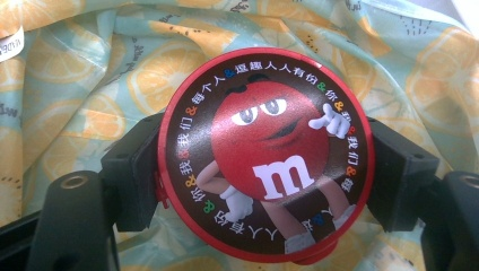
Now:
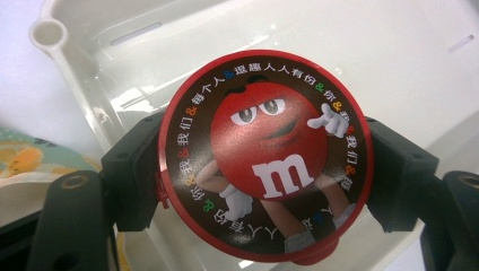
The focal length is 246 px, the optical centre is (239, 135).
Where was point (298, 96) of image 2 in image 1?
moved
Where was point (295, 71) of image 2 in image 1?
moved
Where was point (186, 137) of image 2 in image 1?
moved
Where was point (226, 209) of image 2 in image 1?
moved
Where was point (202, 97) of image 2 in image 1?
moved
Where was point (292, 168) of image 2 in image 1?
moved
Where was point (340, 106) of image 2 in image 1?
moved
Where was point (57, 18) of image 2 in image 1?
out of view
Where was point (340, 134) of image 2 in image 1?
moved
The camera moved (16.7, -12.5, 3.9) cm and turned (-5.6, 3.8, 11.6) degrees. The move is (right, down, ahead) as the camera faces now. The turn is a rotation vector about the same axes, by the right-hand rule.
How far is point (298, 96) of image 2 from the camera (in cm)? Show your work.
Same point in image 1: it moved, so can't triangulate
Estimated depth ~ 8.6 cm
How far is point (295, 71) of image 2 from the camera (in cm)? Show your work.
Same point in image 1: it moved, so can't triangulate
Estimated depth ~ 8.8 cm
